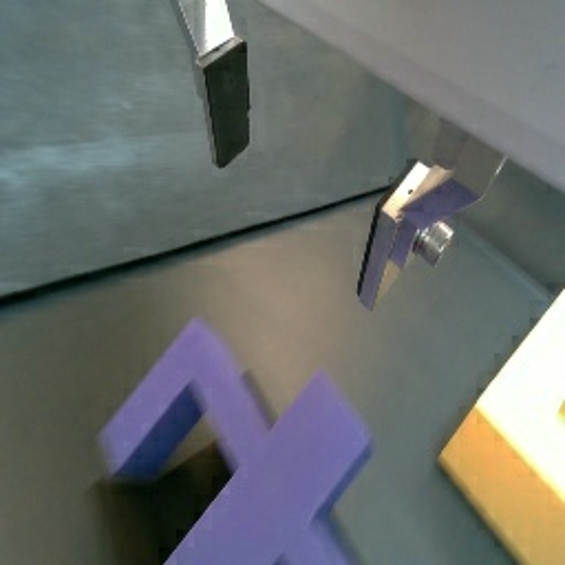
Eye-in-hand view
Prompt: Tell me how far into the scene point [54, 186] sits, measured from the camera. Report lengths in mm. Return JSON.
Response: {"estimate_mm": 266}

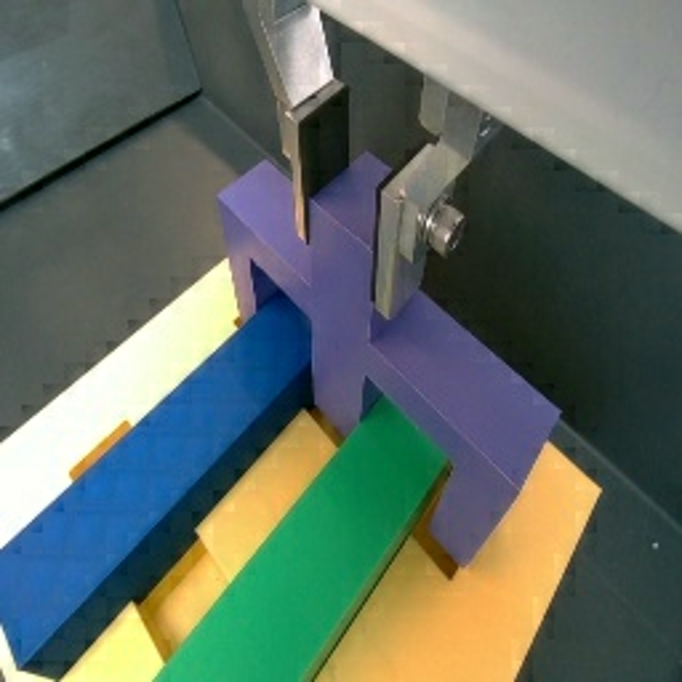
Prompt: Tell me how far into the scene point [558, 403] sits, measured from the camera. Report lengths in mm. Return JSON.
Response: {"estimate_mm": 284}

